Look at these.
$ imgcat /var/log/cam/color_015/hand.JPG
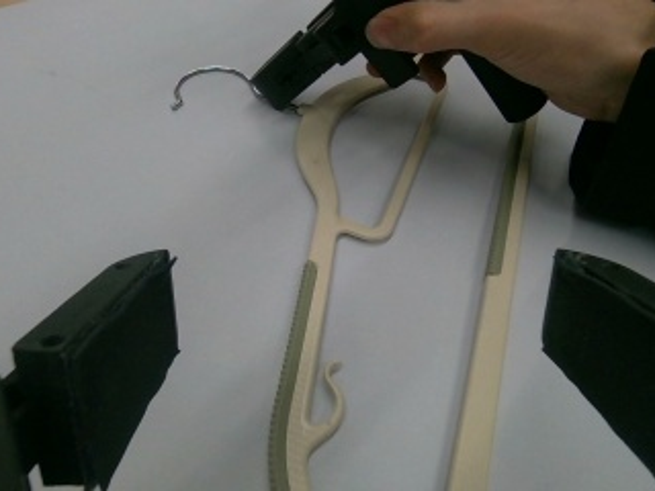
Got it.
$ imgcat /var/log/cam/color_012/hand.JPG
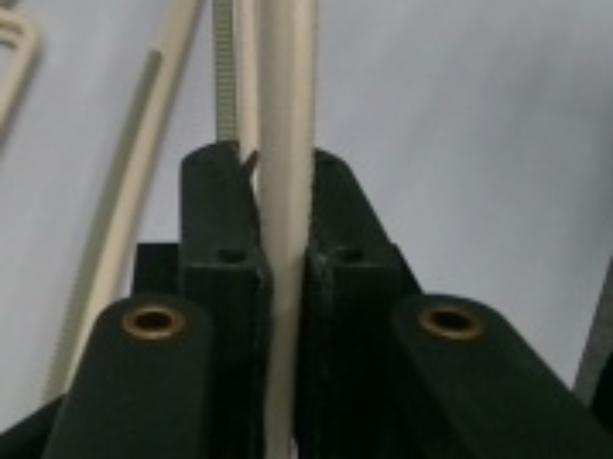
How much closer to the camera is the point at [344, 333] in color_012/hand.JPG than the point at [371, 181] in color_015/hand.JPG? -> 0.143 metres
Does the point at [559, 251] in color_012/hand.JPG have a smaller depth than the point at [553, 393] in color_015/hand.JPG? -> no
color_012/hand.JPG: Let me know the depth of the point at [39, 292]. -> 0.228 metres
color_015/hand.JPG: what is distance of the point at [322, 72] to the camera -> 0.229 metres
